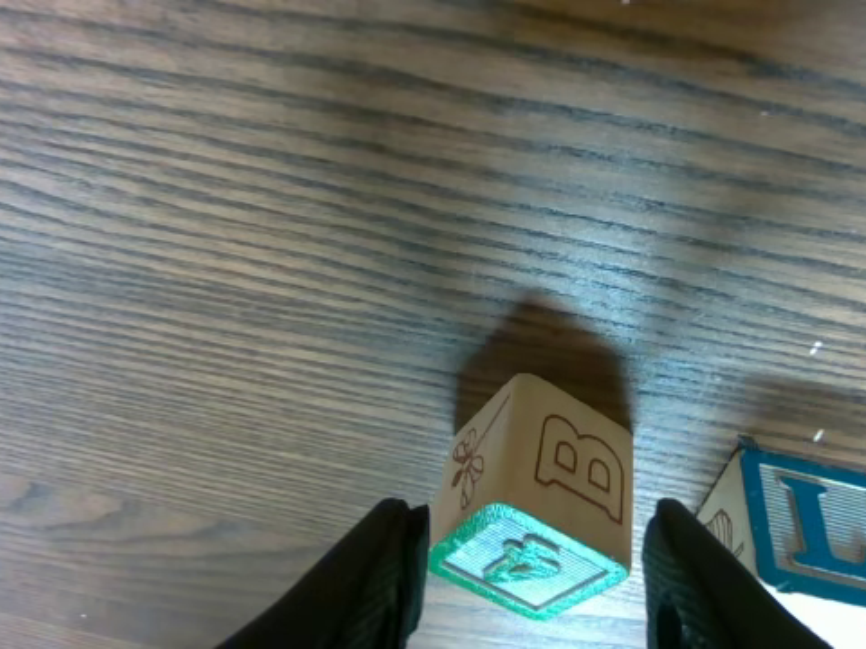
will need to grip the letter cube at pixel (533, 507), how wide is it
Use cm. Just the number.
3.9
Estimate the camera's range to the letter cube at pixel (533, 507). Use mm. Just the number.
95
